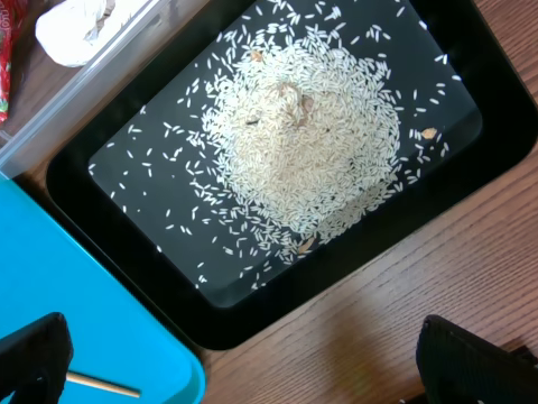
(1) Would the black tray at (221,312) remain out ahead of the end effector after it moves 2.8 inches forward? Answer yes or no.
Solution: Yes.
(2) How much lateral travel brings the tool tip in line with the black tray at (221,312)? In inches, please.
Solution: Left 0.7 inches.
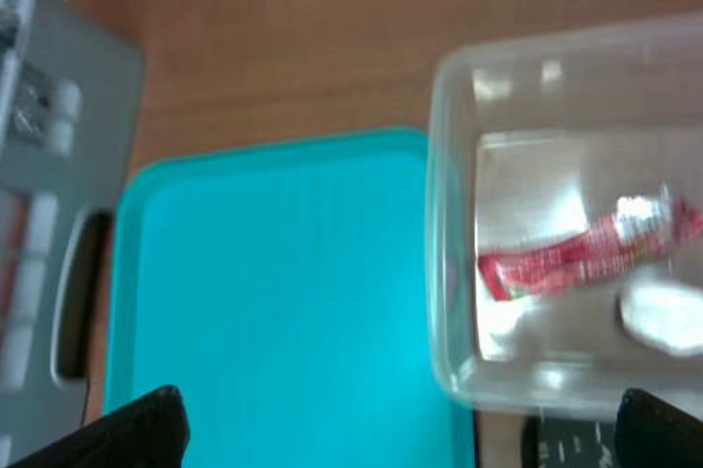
(3) Would the red wrapper remain out ahead of the end effector after it moves 10 inches forward? Answer yes or no.
Solution: No.
(4) How much lateral travel brings the tool tip in line with the red wrapper? In inches, please.
Solution: Right 4.7 inches.
